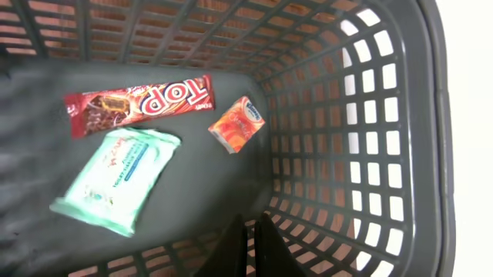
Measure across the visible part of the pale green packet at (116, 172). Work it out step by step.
Actual size: about 12.0 cm
Edge pixels: (90, 223), (138, 130)
Size in the image = sqrt((138 - 90)^2 + (223 - 130)^2) = 105 px
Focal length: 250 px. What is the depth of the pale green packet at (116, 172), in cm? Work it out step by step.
Depth = focal length * actual size / size in the image = 250 * 12.0 / 105 = 28.6 cm
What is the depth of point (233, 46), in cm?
28.7
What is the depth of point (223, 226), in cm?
36.7
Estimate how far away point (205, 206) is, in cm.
35.9
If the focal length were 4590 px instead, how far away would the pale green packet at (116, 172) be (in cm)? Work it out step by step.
Depth = focal length * actual size / size in the image = 4590 * 12.0 / 105 = 524.6 cm
